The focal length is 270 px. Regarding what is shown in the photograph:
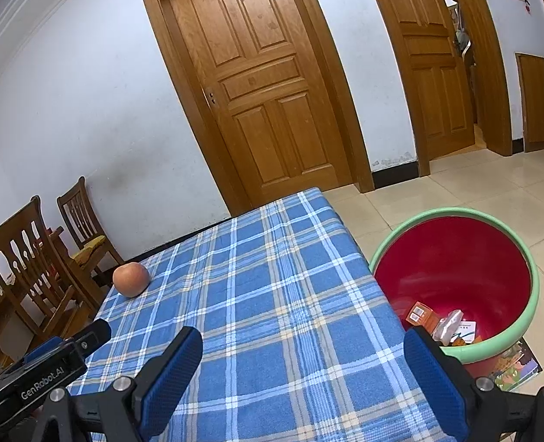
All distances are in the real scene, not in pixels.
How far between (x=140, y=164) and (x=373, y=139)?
5.025 feet

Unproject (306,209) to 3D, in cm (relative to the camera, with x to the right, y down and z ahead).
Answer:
(6.3, -2.1, 48.9)

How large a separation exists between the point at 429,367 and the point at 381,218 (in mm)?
1430

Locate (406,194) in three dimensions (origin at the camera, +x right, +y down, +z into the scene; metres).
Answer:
(0.831, -0.186, 1.511)

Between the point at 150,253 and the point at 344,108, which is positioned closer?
the point at 344,108

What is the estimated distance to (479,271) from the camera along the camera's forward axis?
1.118 ft

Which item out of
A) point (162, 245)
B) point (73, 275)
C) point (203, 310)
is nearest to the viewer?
point (203, 310)

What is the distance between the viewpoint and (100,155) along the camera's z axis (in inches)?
62.62

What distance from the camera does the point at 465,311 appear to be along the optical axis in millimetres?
398

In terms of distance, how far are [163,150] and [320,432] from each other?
175.1 cm

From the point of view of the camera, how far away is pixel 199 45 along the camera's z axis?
149.6 centimetres

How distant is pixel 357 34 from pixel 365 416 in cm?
173.7

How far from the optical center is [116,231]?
1.857m

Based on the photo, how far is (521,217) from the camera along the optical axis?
2.998 ft

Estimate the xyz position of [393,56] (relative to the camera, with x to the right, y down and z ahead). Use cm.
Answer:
(69.9, -105.4, 129.2)

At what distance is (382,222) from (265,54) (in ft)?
4.320

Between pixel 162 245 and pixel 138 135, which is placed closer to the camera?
pixel 138 135

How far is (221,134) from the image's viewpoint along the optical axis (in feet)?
5.877

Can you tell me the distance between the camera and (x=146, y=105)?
4.808 feet

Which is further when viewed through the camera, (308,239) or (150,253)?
(150,253)

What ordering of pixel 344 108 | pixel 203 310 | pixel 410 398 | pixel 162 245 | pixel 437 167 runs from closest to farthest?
pixel 410 398, pixel 203 310, pixel 344 108, pixel 437 167, pixel 162 245

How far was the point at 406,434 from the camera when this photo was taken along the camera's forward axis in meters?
0.127

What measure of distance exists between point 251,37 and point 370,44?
0.762 metres
